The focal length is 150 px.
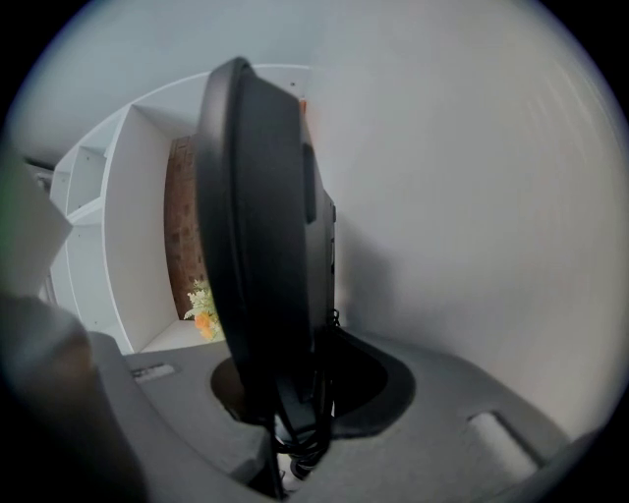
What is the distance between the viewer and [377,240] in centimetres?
9.6

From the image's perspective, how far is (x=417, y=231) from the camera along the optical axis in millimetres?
64

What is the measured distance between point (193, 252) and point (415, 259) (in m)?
0.682

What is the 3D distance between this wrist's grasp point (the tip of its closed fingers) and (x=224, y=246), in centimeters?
8.8

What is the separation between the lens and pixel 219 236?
0.131 ft

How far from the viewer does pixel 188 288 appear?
49.0cm

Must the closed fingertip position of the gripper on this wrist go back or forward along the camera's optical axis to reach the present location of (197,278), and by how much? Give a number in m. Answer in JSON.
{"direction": "forward", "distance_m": 0.391}

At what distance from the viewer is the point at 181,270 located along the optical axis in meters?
0.480

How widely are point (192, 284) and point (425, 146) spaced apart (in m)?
0.731

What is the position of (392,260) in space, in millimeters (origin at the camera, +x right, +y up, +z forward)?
(46, -5, 83)

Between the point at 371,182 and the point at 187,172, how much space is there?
73.4 centimetres

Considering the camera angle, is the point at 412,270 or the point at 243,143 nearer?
the point at 243,143

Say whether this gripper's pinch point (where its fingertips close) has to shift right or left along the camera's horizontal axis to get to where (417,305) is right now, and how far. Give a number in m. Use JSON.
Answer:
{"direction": "right", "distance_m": 0.058}

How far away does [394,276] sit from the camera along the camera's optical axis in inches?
3.19

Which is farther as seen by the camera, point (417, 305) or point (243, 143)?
point (417, 305)

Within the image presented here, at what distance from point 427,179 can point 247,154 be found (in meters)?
0.073

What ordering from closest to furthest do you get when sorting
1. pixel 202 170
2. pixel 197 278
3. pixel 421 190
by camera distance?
pixel 202 170, pixel 421 190, pixel 197 278

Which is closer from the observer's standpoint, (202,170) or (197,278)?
(202,170)

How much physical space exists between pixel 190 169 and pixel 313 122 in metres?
0.560

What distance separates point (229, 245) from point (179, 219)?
687 millimetres

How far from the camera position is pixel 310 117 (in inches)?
10.70

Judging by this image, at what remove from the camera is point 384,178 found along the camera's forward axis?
8.2cm

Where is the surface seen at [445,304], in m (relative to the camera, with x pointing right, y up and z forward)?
(0.055, -0.022, 0.048)

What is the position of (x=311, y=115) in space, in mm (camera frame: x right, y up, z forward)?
(-10, 306, 261)

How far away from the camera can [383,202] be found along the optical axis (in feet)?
0.283

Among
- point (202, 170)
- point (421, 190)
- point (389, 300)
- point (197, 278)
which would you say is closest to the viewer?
point (202, 170)

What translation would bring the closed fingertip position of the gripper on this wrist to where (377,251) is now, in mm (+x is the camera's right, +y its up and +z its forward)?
(50, 54, -10)
